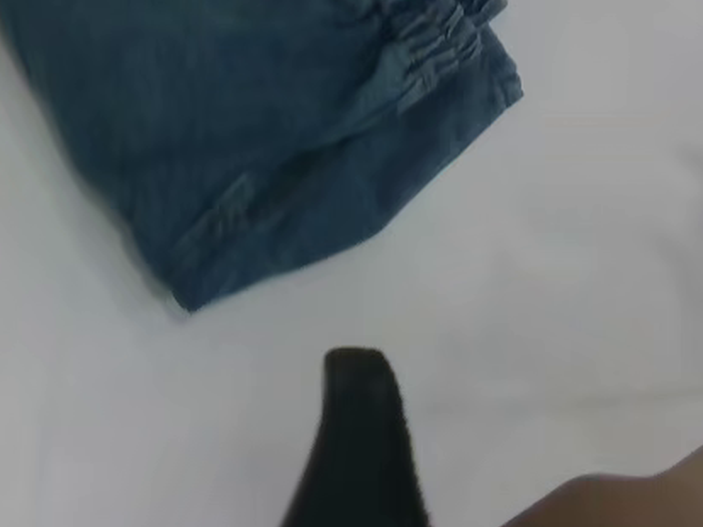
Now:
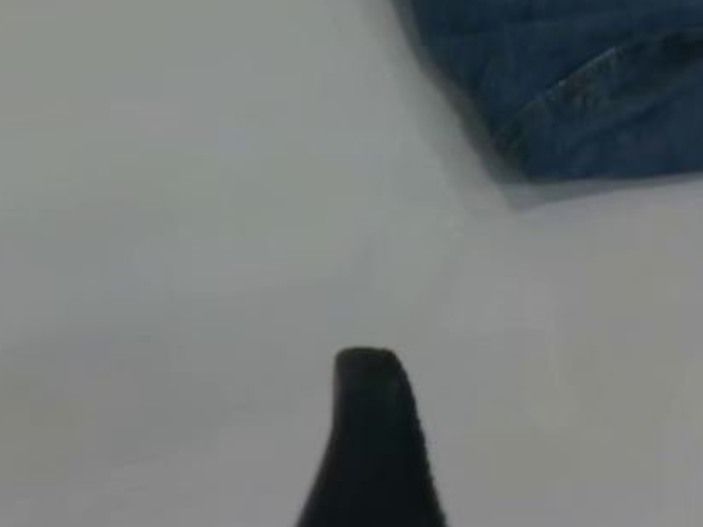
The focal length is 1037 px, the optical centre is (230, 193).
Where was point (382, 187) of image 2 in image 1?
[55, 331]
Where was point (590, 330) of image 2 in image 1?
[248, 434]
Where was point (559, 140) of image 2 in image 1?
[207, 270]
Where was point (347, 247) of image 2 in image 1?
[28, 404]
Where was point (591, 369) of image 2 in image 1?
[251, 472]
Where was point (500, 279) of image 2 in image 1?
[169, 402]
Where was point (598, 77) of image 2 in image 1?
[235, 201]
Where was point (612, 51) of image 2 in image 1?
[244, 175]
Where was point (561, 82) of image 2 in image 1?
[203, 213]
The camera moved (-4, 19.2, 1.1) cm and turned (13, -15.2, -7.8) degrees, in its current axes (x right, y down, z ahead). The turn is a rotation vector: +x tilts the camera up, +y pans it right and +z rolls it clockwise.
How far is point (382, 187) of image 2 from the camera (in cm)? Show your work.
Match in image 1: (55, 331)
Lens distortion: small
With the camera's turn undone = (55, 331) rotated by (-13, 15.2, 7.8) degrees = (296, 572)
Disparity in y = 572 - 187 = 385 px
Pixels from centre = 572 - 193 = 379 px
Depth = (focal length * move down - pixels from centre * move ahead) / disparity = (1037 * 19.2 - 379 * 1.1) / 385 = (19910.4 - 416.9) / 385 = 19493.5 / 385 = 50.6 cm
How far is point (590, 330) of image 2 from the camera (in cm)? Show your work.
Match in image 1: (248, 434)
Lens distortion: small
With the camera's turn undone = (248, 434) rotated by (-13, 15.2, 7.8) degrees = (490, 737)
Disparity in y = 737 - 330 = 407 px
Pixels from centre = 737 - 193 = 544 px
Depth = (focal length * move down - pixels from centre * move ahead) / disparity = (1037 * 19.2 - 544 * 1.1) / 407 = (19910.4 - 598.4) / 407 = 19312 / 407 = 47.4 cm
